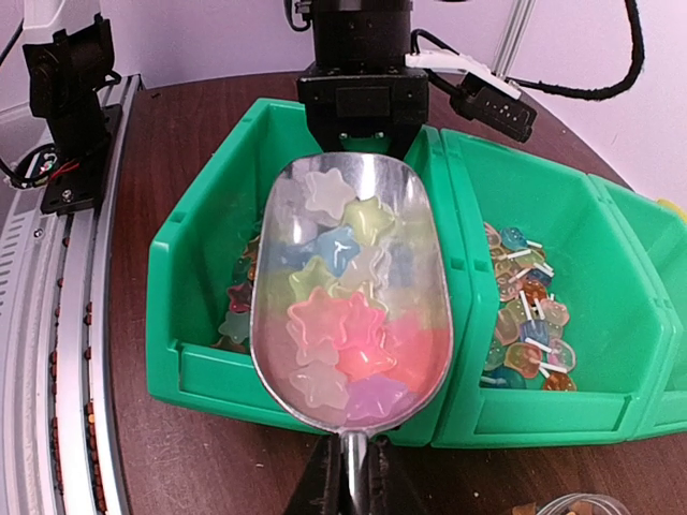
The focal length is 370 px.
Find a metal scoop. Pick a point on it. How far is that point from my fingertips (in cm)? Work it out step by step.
Where the fingertips would meet: at (355, 449), depth ~ 9.2 cm
Metal scoop: at (351, 327), depth ~ 9.9 cm
Ahead = object depth - fingertip depth = 9.9 - 9.2 = 0.7 cm
Right of the fingertips ~ -0.1 cm
Down from the fingertips ~ -3.5 cm
Distance = sqrt(ahead**2 + right**2 + down**2) = sqrt(0.7**2 + (-0.1)**2 + (-3.5)**2) = 3.6 cm
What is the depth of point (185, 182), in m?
0.321
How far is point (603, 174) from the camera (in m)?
0.479
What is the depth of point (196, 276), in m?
0.150
